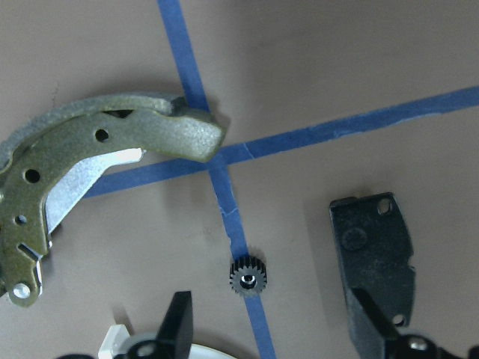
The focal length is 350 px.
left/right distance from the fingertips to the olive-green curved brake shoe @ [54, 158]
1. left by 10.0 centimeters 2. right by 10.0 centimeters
1
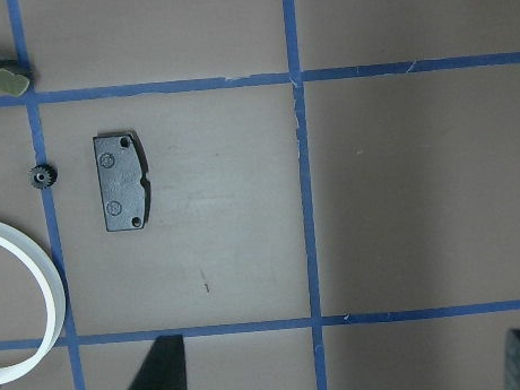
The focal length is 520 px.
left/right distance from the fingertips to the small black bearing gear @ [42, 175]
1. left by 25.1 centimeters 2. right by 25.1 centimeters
1
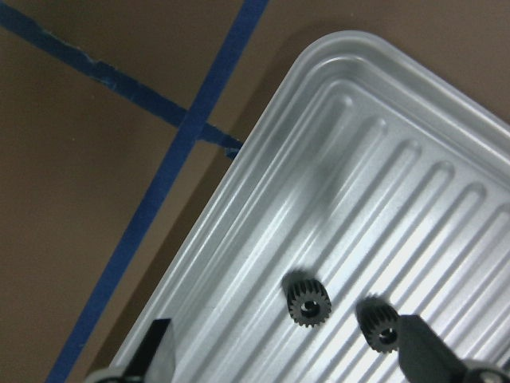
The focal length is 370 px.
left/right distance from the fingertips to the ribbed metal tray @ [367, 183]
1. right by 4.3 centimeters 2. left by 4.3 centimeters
1
